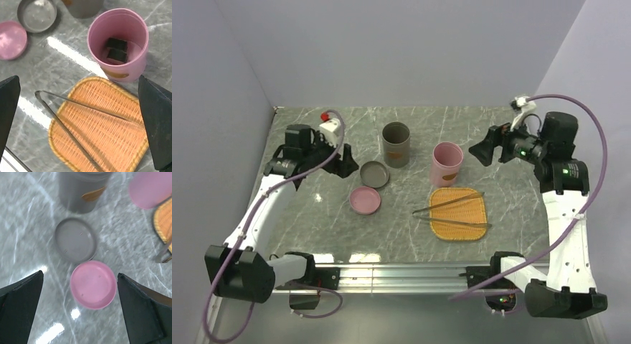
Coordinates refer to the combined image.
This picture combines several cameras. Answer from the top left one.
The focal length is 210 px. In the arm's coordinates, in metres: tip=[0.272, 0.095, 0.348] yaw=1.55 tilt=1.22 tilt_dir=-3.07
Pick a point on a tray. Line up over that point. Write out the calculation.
Tray: pixel (118, 141)
Spot straight below the gripper: (121, 111)
Gap right in the image ≈ -0.010 m
Gap up in the image ≈ -0.061 m
Image right, in the arm's axes = (cos(yaw), sin(yaw)) = (cos(1.55), sin(1.55)) = (0.021, 1.000)
Image up, in the arm's axes = (-sin(yaw), cos(yaw)) = (-1.000, 0.021)
Move = gap right × image right + gap up × image up = -0.010 × (0.021, 1.000) + (-0.061) × (-1.000, 0.021) = (0.061, -0.011) m
Target = tip + move = (0.272, 0.095) + (0.061, -0.011) = (0.333, 0.084) m
Length of the move = √(0.061² + (-0.011)²) = 0.062 m
Lined up before moving (within 0.02 m)? 0.062 ≥ 0.02, so no
